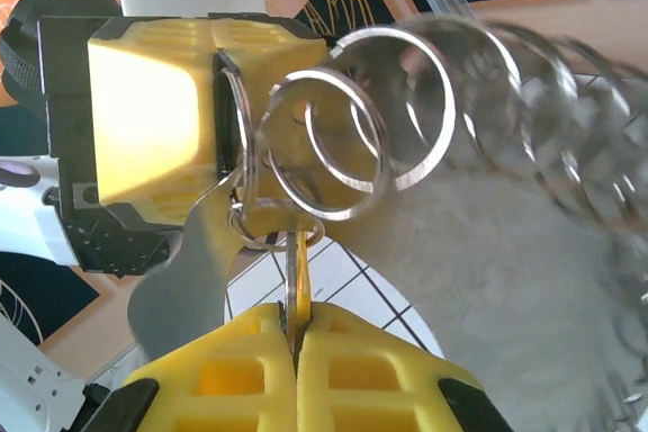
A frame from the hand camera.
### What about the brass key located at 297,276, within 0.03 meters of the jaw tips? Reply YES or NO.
YES.

